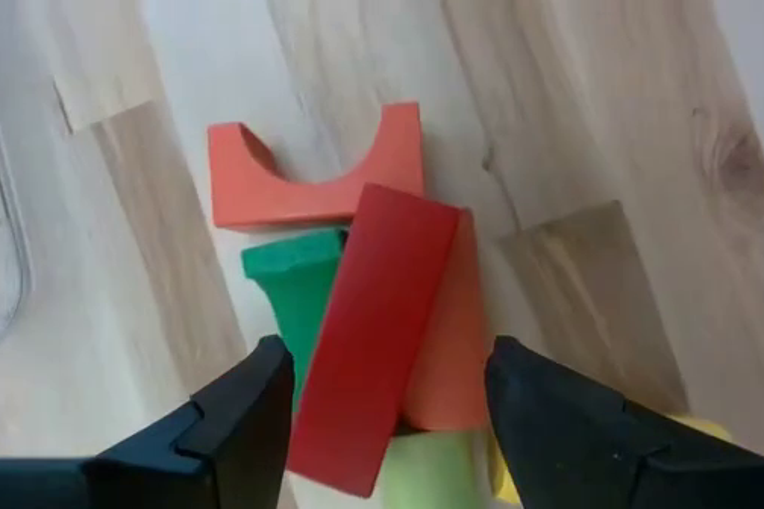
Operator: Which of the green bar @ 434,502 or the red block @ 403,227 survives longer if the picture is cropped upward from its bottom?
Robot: the red block
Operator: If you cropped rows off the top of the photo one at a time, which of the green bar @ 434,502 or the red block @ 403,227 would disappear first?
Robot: the red block
